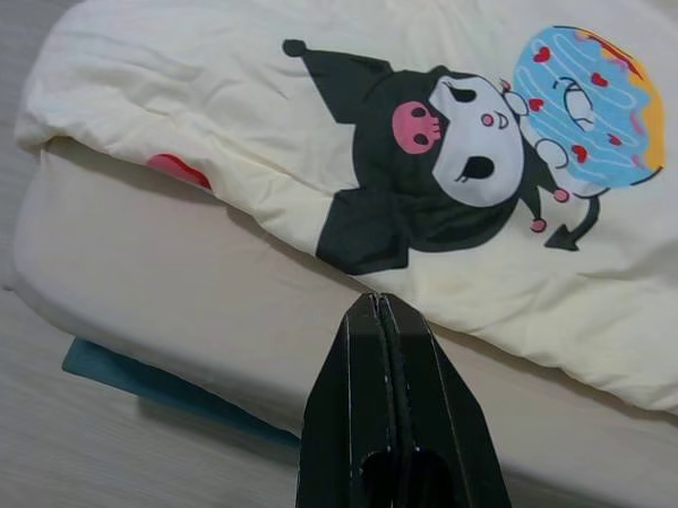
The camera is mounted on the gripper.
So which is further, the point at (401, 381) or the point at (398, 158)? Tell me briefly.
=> The point at (398, 158), it's more distant.
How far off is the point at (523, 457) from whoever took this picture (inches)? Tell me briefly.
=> Roughly 12.3 inches from the viewpoint.
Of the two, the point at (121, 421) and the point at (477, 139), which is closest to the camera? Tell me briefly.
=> It's the point at (477, 139).
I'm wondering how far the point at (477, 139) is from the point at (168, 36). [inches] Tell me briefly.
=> About 10.2 inches, straight-line.
